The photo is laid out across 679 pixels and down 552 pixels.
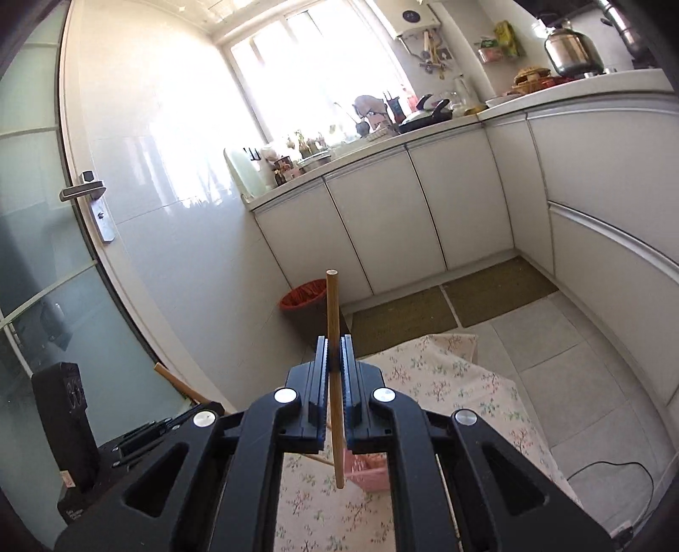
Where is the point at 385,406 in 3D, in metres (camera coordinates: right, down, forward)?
(0.015, 0.037, 0.070)

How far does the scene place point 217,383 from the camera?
0.711 meters

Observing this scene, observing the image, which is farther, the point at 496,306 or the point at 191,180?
the point at 496,306

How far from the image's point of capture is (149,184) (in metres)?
0.641

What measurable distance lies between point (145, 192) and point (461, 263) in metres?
1.372

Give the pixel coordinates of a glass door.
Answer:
(38, 255)

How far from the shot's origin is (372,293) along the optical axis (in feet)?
4.428

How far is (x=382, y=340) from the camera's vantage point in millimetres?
1139

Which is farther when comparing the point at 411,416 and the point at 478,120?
the point at 478,120

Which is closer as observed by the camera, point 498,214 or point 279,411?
point 279,411

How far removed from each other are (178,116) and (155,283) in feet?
2.531

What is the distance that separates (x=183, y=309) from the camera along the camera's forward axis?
2.242ft

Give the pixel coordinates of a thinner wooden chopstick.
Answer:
[333,374]

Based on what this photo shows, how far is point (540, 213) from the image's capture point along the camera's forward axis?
0.751 m

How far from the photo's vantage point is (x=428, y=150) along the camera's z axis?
1.002 m

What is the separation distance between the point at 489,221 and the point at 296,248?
965mm

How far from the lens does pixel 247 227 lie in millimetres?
1171

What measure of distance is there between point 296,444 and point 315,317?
106.1 cm

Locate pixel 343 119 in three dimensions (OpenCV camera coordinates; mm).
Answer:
(54, -1077, 1524)

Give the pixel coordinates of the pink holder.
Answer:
(367, 469)
